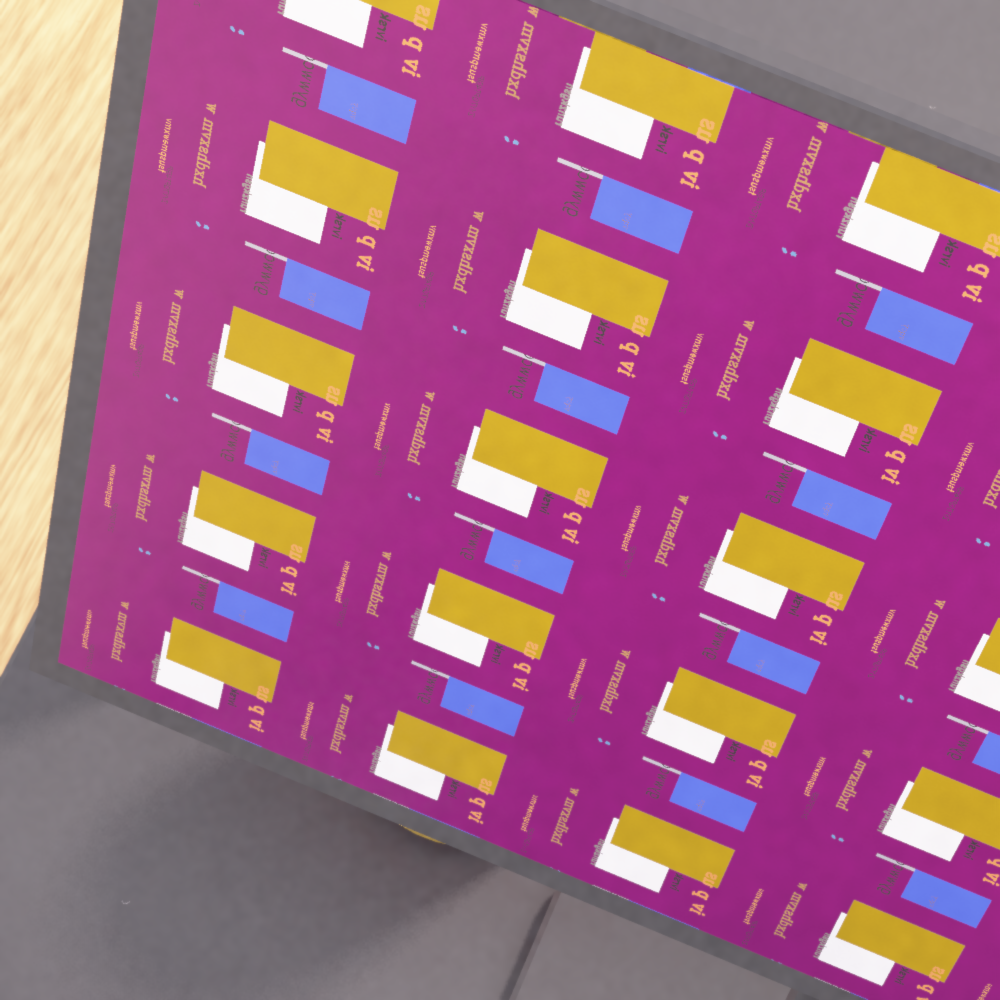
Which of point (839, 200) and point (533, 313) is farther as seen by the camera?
point (533, 313)

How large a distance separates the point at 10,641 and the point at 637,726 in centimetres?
132.0

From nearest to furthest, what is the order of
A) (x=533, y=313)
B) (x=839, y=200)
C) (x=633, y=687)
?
(x=839, y=200) < (x=533, y=313) < (x=633, y=687)

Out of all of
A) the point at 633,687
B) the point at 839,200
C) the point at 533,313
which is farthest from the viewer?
the point at 633,687

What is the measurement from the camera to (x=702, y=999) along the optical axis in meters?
1.182

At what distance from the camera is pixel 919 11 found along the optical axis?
4.937 ft

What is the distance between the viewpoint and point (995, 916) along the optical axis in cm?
101.2

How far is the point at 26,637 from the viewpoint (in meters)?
1.231

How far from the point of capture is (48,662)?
108.7cm

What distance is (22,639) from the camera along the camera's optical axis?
4.041ft

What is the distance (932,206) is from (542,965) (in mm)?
430

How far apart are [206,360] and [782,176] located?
194mm

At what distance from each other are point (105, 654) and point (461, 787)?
11.5 centimetres

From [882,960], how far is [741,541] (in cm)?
17.7

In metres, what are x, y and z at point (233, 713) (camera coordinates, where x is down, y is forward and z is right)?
(0.064, 1.071, -0.080)

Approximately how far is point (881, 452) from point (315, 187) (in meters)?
0.156

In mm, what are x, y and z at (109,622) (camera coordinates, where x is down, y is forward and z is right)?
(37, 1059, -116)

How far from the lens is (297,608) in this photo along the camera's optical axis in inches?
40.19

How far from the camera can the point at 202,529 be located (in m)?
1.009

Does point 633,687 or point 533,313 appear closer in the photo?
point 533,313

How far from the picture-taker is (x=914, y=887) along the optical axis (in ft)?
3.331

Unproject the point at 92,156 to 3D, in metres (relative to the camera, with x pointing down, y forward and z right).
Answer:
(-0.245, 2.538, -0.291)

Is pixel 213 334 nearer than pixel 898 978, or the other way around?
pixel 213 334
